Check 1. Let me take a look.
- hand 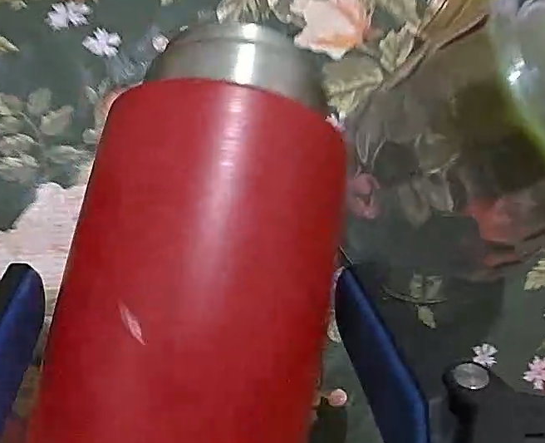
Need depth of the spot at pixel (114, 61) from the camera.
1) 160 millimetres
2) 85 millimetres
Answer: 1
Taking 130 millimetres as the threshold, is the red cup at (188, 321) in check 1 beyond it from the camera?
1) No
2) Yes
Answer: 1
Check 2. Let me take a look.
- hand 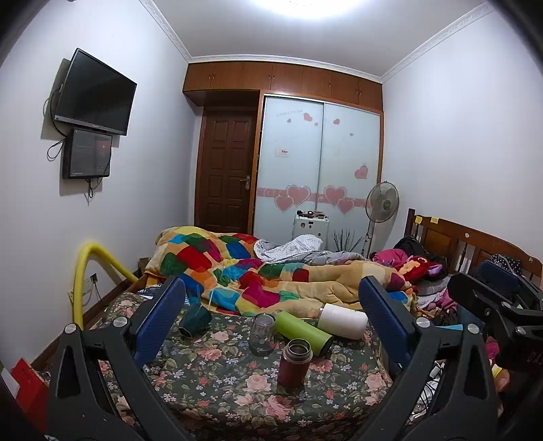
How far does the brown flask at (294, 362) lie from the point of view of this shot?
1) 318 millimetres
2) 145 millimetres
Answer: 1
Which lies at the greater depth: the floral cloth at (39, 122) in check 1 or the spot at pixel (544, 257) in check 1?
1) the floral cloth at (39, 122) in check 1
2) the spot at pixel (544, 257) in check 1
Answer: 2
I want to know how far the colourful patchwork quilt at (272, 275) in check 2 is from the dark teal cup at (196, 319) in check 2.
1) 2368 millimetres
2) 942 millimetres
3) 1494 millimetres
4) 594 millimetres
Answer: 4
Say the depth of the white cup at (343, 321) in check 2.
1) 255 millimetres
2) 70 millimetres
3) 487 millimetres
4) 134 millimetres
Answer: 3
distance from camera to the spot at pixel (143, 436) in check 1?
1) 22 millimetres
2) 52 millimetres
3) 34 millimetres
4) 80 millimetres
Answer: 4
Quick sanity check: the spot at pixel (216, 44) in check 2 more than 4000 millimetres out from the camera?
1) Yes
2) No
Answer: 2
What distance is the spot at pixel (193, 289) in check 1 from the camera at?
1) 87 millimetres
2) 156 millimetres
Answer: 1
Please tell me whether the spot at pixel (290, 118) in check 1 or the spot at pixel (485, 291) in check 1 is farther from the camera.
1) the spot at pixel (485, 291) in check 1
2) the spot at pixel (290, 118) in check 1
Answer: 1
